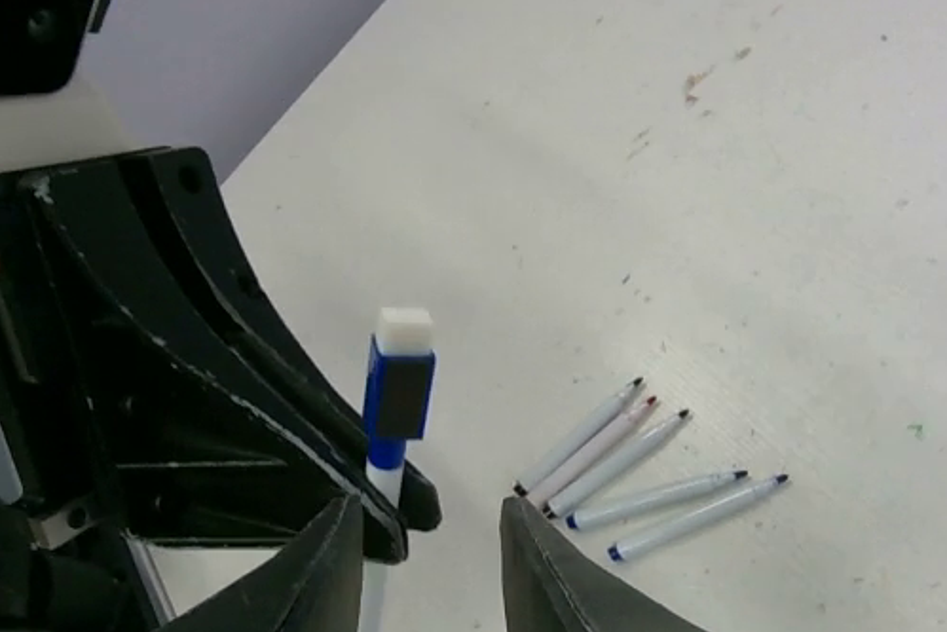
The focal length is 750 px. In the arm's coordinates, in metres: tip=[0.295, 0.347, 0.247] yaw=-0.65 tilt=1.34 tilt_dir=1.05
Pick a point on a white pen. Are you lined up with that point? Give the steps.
White pen: pixel (680, 526)
Where the gripper would land if lowered straight down: (686, 614)
Error right in the image: about 0.003 m
Error up in the image: about 0.039 m
Image right, in the arm's axes = (cos(yaw), sin(yaw)) = (cos(-0.65), sin(-0.65)) = (0.796, -0.605)
Image up, in the arm's axes = (-sin(yaw), cos(yaw)) = (0.605, 0.796)
Move = error right * image right + error up * image up = 0.003 * (0.796, -0.605) + 0.039 * (0.605, 0.796) = (0.026, 0.029) m
Goal = tip + move = (0.295, 0.347) + (0.026, 0.029) = (0.321, 0.376) m
Length of the move = sqrt(0.026^2 + 0.029^2) = 0.039 m
Lined up (within 0.02 m)? 0.039 >= 0.02, so no
